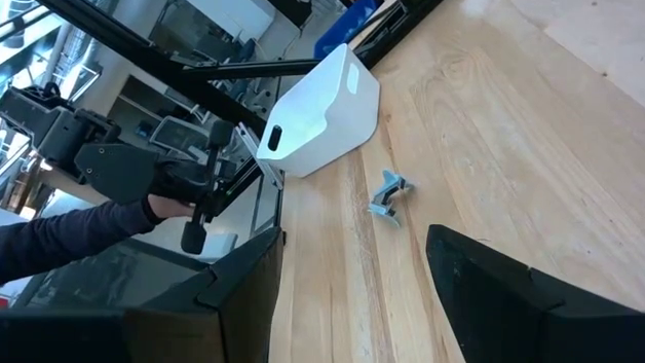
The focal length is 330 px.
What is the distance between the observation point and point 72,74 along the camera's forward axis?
3782mm

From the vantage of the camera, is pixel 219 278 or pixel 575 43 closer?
pixel 219 278

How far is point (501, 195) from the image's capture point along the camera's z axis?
0.878ft

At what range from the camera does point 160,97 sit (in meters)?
4.06

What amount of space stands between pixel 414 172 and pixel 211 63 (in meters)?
0.41

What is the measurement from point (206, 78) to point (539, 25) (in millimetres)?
479

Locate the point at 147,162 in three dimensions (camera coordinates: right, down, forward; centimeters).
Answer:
(-16.0, -1.7, 30.0)

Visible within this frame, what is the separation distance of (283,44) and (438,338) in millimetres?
4157

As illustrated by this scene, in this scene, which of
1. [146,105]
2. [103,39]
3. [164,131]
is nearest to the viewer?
[103,39]

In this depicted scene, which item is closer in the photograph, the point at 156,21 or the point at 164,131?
the point at 164,131

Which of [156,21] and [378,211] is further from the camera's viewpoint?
[156,21]

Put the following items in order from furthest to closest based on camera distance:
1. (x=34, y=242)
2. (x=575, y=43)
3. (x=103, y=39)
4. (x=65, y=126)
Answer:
(x=103, y=39), (x=34, y=242), (x=65, y=126), (x=575, y=43)

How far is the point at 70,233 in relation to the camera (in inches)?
17.22

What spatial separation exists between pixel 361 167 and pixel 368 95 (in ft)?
0.34

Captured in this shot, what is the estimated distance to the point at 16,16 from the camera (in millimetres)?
3143

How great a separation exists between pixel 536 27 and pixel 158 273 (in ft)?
4.24

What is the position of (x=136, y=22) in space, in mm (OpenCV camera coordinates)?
(-2356, -2011, 4150)

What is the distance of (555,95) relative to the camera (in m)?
0.27

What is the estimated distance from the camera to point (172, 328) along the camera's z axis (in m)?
0.04

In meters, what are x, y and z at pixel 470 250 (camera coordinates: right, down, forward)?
(0.038, 0.017, 0.084)

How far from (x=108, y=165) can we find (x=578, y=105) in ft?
1.30

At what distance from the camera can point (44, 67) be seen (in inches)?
141.89

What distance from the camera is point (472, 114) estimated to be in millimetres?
334
